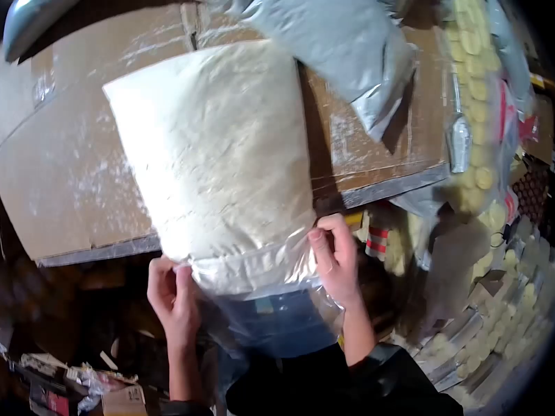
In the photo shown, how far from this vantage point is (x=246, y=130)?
0.188 m

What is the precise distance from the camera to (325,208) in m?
0.325

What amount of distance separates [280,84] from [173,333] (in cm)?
32.4

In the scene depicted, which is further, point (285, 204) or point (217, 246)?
point (285, 204)

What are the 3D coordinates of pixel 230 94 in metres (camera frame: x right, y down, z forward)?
(-0.041, -0.104, 0.173)

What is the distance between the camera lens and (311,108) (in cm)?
25.0

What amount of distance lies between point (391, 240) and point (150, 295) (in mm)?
945

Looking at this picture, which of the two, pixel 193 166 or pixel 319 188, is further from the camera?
pixel 319 188

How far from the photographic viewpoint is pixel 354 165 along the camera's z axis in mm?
301

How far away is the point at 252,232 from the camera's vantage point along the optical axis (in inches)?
8.34

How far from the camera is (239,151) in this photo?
0.618 ft

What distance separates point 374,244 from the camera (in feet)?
3.288

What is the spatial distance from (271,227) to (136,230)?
0.190 m

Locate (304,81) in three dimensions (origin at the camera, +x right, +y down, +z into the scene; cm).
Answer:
(3.7, -15.7, 23.2)

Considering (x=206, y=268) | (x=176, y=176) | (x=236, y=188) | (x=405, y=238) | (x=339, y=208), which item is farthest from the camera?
(x=405, y=238)

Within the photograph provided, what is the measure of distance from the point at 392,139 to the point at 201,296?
37.4 centimetres

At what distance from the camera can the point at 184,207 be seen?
0.180m

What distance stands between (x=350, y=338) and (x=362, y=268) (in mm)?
864

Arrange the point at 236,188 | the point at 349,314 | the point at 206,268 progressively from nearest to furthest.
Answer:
1. the point at 236,188
2. the point at 206,268
3. the point at 349,314

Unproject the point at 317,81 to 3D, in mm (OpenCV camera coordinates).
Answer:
(55, -160, 234)

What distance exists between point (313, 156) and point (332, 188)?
61 mm

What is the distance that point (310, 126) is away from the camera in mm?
260

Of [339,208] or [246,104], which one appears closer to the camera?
[246,104]
